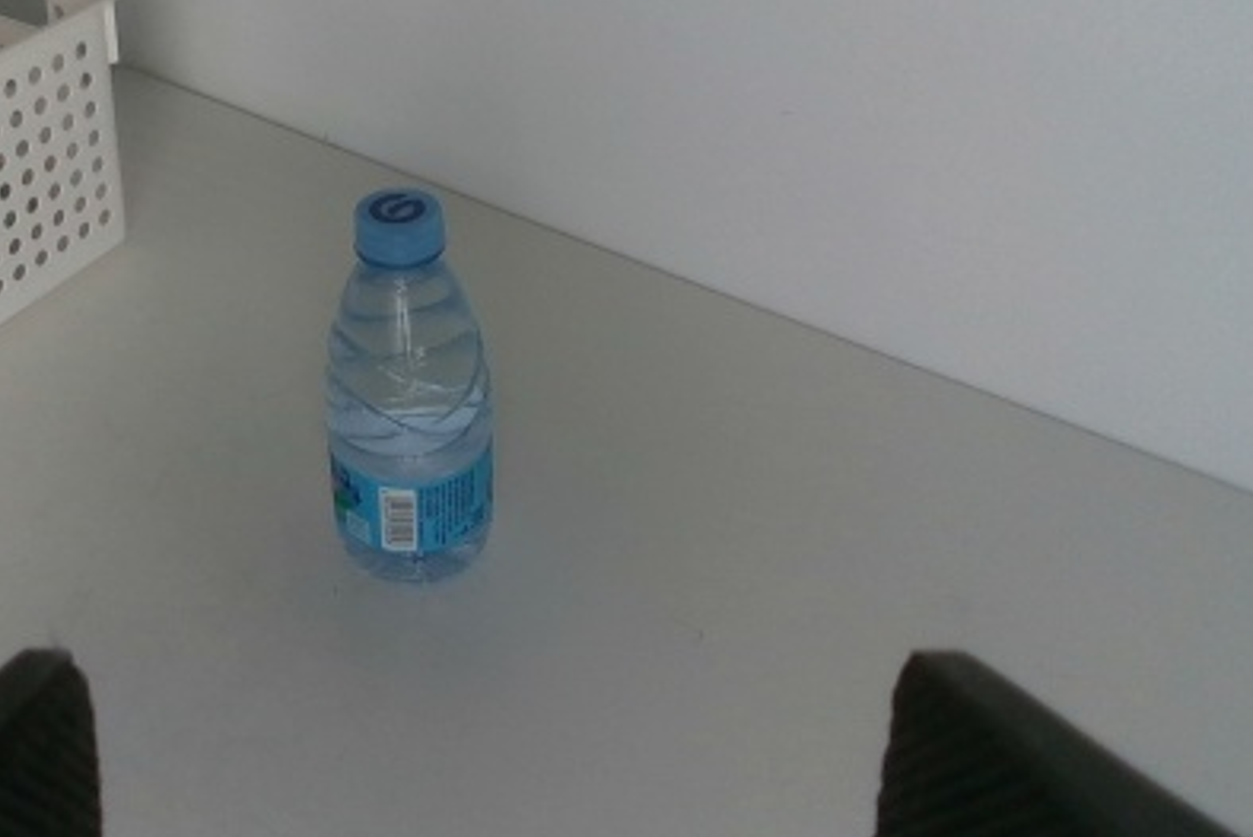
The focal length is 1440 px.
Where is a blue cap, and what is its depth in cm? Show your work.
Pixel: (402, 230)
Opposite edges: (357, 227), (443, 227)
Span in pixels = 443 - 357 = 86 px
True span ~ 2.9 cm
Depth = focal length * true span / span in pixels = 1440 * 2.9 / 86 = 48.6 cm
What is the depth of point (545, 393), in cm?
67.7
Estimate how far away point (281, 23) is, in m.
0.82
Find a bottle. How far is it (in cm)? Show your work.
Pixel: (408, 373)
Opposite edges: (325, 386), (488, 386)
Span in pixels = 488 - 325 = 163 px
True span ~ 5.9 cm
Depth = focal length * true span / span in pixels = 1440 * 5.9 / 163 = 52.1 cm
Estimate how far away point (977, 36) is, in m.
0.57
